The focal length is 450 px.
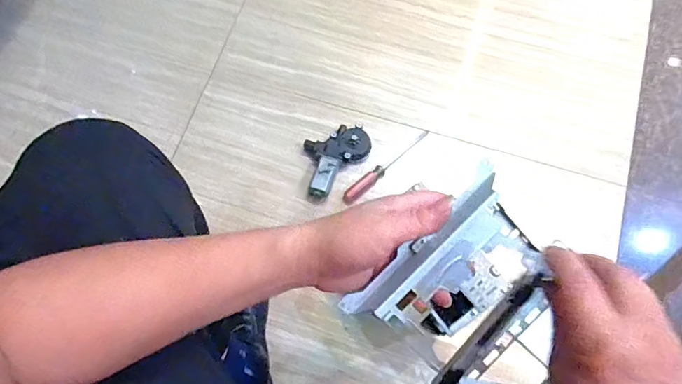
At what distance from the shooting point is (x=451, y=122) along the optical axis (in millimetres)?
860

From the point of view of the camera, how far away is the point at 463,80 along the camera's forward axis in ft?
2.834

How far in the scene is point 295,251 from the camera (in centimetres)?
33.7

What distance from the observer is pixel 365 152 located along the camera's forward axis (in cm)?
82.3

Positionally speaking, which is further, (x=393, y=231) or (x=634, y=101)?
(x=634, y=101)

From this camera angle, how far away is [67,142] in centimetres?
39.1

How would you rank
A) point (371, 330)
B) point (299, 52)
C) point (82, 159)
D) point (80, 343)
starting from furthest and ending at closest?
point (299, 52), point (371, 330), point (82, 159), point (80, 343)

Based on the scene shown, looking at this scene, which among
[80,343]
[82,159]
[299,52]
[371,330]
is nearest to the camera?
[80,343]

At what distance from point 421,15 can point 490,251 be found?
0.671 meters

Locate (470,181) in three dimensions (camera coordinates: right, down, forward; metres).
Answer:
(0.235, -0.020, 0.817)

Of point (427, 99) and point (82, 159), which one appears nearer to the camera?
point (82, 159)

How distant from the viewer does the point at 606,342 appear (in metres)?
0.256

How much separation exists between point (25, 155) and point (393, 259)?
326 millimetres

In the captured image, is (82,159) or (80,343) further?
(82,159)

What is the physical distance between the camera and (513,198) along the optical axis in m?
0.822

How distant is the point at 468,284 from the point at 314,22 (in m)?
0.712

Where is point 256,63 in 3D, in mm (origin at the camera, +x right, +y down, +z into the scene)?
(-168, -257, 897)

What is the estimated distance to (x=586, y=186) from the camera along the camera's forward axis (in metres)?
0.822

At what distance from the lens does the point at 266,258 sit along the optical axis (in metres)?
0.332

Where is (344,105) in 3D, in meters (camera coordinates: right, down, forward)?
(0.008, -0.169, 0.876)

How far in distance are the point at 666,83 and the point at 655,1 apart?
0.642 feet

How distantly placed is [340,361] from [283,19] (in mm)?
678

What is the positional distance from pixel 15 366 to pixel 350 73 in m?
0.735
